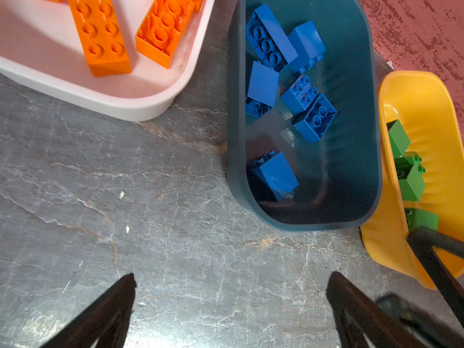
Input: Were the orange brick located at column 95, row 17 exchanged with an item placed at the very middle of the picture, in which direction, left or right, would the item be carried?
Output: Left.
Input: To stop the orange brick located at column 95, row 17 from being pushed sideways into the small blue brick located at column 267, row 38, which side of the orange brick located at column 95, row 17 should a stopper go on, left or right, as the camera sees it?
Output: Right.
